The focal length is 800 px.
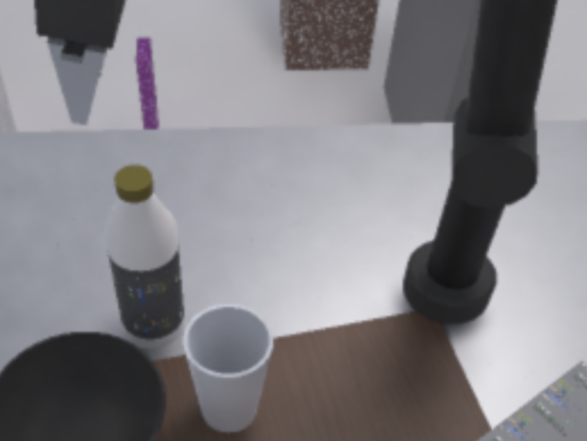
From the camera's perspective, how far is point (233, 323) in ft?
2.18

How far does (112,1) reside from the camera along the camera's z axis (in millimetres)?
578

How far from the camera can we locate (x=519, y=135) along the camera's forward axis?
64.3 centimetres

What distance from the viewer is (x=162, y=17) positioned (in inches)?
110.88

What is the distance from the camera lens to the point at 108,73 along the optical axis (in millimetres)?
2588

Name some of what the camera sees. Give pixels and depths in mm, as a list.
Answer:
- bottle (144, 260): 656 mm

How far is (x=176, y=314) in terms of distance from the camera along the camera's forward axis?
731 mm
